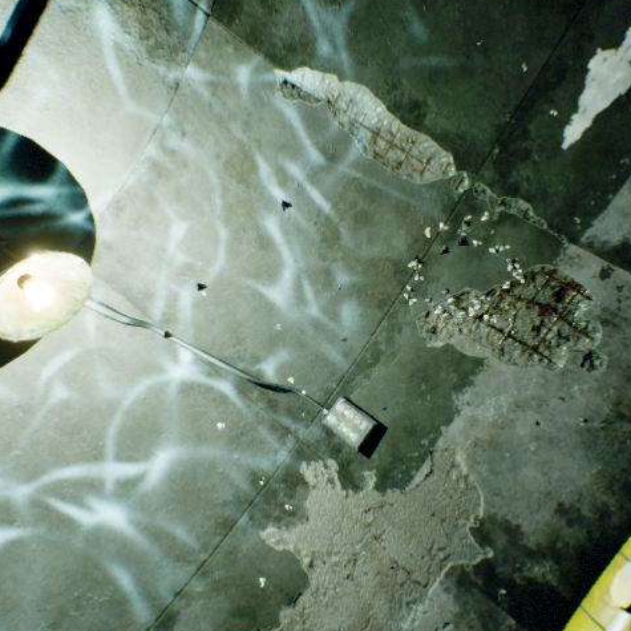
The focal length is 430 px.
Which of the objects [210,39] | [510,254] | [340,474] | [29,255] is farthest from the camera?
[340,474]

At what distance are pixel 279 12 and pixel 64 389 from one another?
2981mm

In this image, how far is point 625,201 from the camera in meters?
3.21

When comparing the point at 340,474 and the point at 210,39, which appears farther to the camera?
the point at 340,474

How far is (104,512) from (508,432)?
327cm

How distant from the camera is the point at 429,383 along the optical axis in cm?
377

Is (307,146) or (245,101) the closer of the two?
(245,101)

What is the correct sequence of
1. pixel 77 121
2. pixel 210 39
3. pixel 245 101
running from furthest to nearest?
pixel 245 101
pixel 210 39
pixel 77 121

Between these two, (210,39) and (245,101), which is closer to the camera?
(210,39)

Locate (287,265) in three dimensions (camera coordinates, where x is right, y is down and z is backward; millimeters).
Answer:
(-241, -441, -3664)

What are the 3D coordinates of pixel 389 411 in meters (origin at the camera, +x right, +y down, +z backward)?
(0.66, 0.85, -3.83)

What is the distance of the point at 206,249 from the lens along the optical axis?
3.34 m

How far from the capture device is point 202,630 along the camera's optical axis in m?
3.31

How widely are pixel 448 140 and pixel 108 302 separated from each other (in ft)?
9.68

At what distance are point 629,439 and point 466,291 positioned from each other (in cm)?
165

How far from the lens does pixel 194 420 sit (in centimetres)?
365

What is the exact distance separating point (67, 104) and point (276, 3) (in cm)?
154

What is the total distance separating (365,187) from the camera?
11.7 feet

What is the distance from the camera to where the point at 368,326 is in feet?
12.7

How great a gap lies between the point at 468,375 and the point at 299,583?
7.24 feet

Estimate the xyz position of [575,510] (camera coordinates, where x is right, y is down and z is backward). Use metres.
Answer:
(2.06, 1.54, -3.42)

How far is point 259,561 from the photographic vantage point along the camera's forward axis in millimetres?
3576

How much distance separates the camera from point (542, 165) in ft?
11.1
